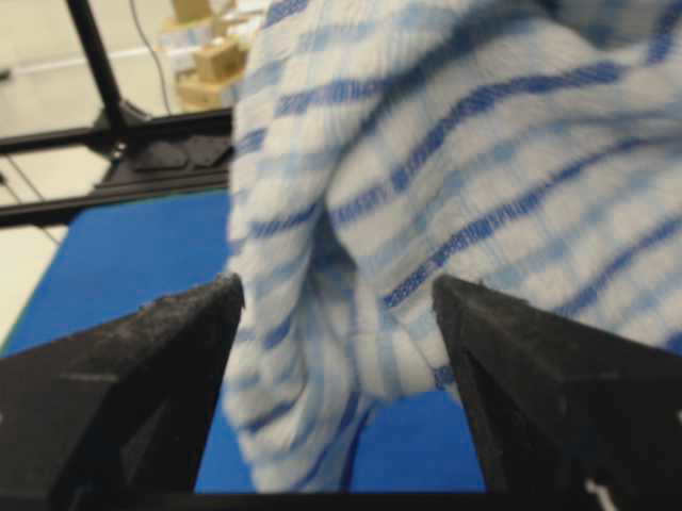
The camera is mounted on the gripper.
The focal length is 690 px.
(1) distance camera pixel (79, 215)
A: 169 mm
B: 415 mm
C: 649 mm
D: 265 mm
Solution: C
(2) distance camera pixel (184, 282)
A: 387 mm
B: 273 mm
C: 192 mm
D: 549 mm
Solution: D
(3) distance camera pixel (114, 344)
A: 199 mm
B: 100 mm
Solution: B
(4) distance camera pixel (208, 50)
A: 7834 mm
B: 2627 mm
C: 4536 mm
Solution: B
